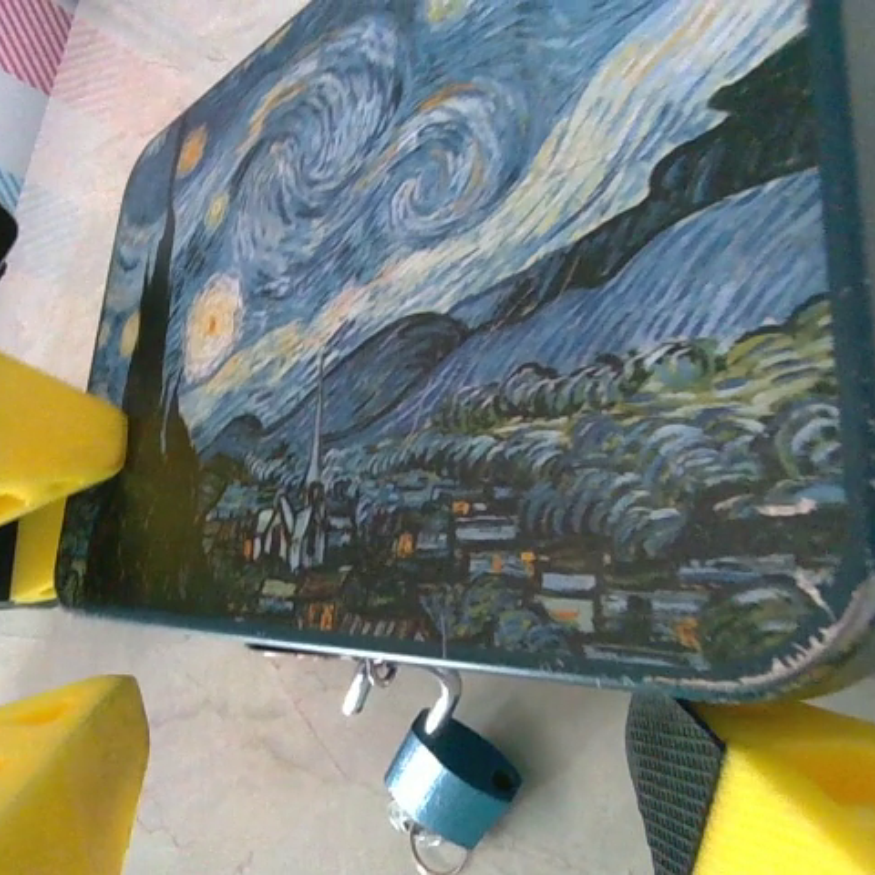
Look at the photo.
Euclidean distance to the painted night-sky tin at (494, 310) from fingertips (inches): 2
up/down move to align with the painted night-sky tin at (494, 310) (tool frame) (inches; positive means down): -2
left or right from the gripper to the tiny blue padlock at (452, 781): right
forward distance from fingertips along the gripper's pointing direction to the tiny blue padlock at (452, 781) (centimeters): 3
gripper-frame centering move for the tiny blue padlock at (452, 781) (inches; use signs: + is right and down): (1, 2)
